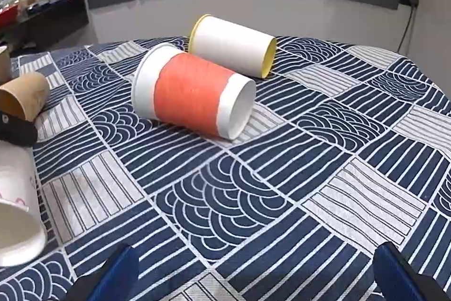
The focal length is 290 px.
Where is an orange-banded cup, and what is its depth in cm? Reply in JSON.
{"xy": [180, 89], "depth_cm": 22.1}
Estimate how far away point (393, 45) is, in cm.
90.2
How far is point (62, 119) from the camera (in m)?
0.282
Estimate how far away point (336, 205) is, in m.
0.197
